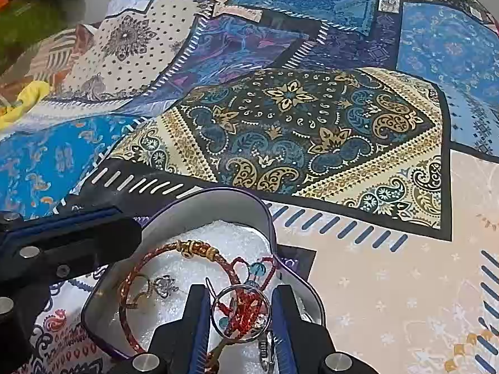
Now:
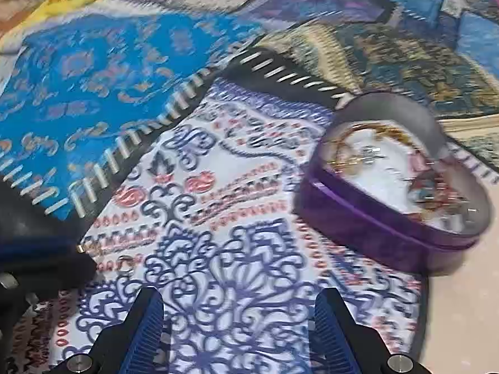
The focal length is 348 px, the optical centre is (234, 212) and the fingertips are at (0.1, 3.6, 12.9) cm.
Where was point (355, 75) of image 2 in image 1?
[209, 160]
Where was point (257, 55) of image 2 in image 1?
[106, 170]
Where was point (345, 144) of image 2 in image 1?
[143, 276]
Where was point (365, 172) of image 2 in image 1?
[160, 307]
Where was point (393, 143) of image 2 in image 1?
[202, 259]
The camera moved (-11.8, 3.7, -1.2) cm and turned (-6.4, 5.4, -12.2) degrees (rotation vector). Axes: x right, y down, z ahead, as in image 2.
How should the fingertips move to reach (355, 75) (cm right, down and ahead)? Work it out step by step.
In image 1: (209, 160)
Lens distortion: too large to triangulate
Depth: about 23.9 cm
Right of the camera: about 9.2 cm
Down from the camera: about -10.4 cm
Offset = (right, down, depth) - fingertips = (9.2, -10.4, 23.9) - (0.1, 3.6, 12.9) = (9.1, -14.0, 11.0) cm
Between the fingers? no
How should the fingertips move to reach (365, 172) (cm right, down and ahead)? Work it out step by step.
In image 1: (160, 307)
Lens distortion: small
With the camera's turn undone = (160, 307) rotated by (6.4, -5.4, 12.2) degrees = (113, 247)
Disparity in x = 113 - 365 = -252 px
Pixels from centre = 113 - 234 = -121 px
Depth = (focal length * move right - pixels from centre * move ahead) / disparity = (348 * (-11.8) - (-121) * (-1.2)) / (-252) = (-4106.4 - 145.2) / (-252) = -4251.6 / (-252) = 16.9 cm
Right of the camera: about 6.8 cm
Down from the camera: about -2.0 cm
Offset = (right, down, depth) - fingertips = (6.8, -2.0, 16.9) - (0.1, 3.6, 12.9) = (6.7, -5.6, 4.0) cm
Between the fingers? no
